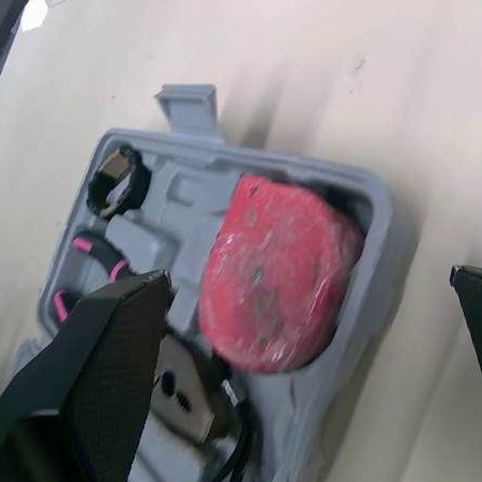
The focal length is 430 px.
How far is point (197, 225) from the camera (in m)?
0.174
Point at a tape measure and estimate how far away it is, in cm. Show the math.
Location: (274, 272)
Endpoints: (246, 369), (306, 188)
Size in pixels = √((306 - 246)² + (369 - 188)²) = 191 px
Physical size ≈ 5.7 cm
Distance from the camera = focal length × physical size / size in pixels = 430 × 5.7 / 191 = 12.8 cm
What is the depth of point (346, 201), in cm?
12.9
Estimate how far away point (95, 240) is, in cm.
22.4
